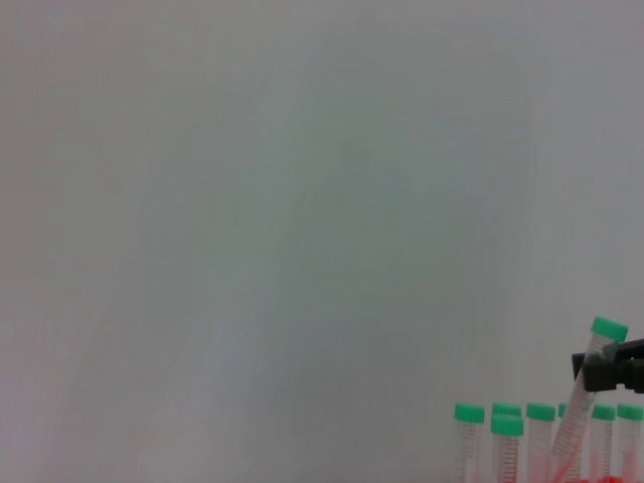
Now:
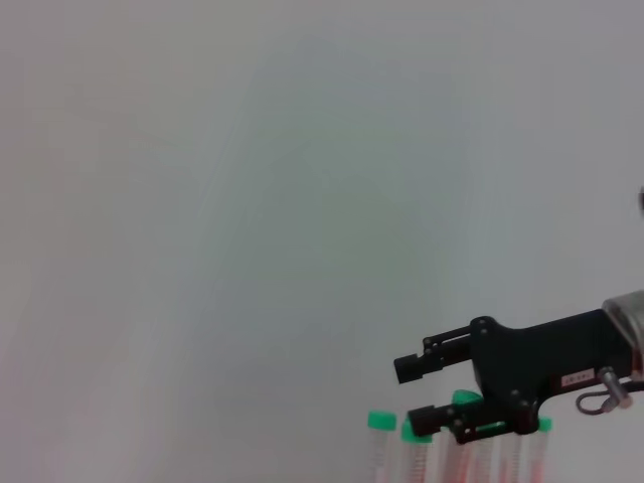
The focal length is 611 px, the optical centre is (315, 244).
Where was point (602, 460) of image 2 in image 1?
out of view
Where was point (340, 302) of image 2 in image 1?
[406, 291]
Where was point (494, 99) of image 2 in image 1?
[561, 77]
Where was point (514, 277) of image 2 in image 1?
[586, 261]
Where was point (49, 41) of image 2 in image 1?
[114, 41]
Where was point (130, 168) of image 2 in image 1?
[195, 164]
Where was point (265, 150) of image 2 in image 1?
[326, 140]
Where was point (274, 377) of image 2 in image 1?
[342, 368]
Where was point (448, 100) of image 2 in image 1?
[512, 80]
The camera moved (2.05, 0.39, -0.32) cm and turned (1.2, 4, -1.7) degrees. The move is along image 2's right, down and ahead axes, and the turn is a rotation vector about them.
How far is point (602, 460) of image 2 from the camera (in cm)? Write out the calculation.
Match in image 1: out of view, so can't triangulate
Estimated depth: about 72.9 cm
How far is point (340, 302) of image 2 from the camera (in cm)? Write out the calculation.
Match in image 1: (406, 291)
Lens distortion: small
Corrected for the turn = (406, 291) rotated by (-1.2, -4, 1.7) degrees = (361, 306)
Shift in x = 361 - 340 = 21 px
Pixels from centre = 361 - 315 = 46 px
Depth = (focal length * move right - pixels from centre * move ahead) / shift = (611 * 2.05 - 46 * (-0.32)) / 21 = (1252.55 - (-14.72)) / 21 = 1267.27 / 21 = 60.3 cm
